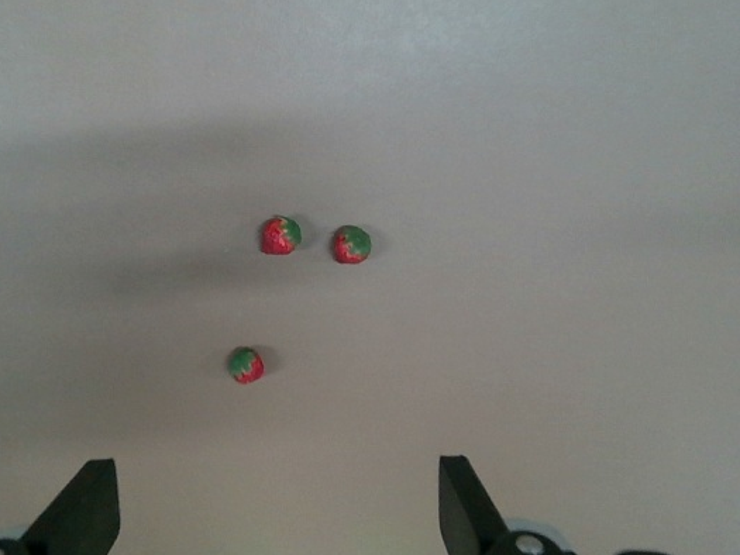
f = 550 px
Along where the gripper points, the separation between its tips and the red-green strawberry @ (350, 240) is 31.2cm.
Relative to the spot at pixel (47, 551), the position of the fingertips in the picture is higher.
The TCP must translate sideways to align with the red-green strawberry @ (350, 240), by 4.4cm right.
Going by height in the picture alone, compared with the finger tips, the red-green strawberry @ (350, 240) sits higher.
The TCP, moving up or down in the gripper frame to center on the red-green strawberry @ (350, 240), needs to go 4.7cm up.
